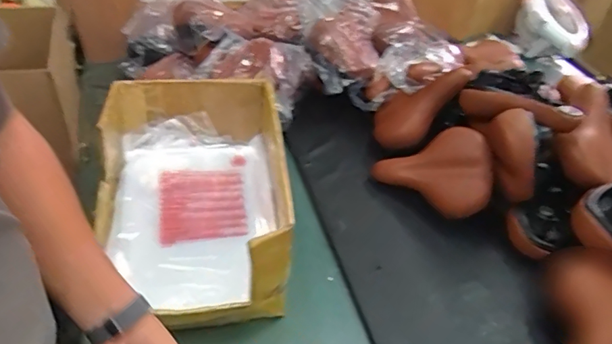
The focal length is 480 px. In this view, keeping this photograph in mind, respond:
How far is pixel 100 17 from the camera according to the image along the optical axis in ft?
4.00

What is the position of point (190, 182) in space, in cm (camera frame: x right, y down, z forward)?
(-23.0, 2.0, 97.0)

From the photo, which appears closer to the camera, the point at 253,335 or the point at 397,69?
the point at 253,335

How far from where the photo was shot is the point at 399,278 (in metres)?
0.89

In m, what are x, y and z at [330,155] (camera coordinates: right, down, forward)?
(0.055, -0.038, 1.079)

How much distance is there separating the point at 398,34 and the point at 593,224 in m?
0.64

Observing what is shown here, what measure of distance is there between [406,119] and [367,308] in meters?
0.48

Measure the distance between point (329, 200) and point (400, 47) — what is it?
462mm

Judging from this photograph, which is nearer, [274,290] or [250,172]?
[274,290]

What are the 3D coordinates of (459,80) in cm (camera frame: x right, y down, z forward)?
(33.3, -20.0, 104.7)

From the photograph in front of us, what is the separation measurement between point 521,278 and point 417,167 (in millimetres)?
288

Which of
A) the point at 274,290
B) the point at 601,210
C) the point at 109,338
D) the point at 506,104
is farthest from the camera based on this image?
the point at 506,104

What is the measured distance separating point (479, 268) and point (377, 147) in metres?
0.36

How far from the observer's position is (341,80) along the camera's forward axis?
3.697 ft

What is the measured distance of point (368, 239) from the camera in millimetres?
946

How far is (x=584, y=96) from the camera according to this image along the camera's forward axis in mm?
1031

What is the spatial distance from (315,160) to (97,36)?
644 millimetres

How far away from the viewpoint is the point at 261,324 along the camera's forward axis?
822 mm

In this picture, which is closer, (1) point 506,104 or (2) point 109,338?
(2) point 109,338

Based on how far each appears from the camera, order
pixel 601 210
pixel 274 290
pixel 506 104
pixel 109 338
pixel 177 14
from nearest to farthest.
1. pixel 109 338
2. pixel 274 290
3. pixel 601 210
4. pixel 506 104
5. pixel 177 14

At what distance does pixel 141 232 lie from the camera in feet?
2.87

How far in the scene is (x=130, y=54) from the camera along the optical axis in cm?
122.9

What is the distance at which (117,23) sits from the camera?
4.045 feet
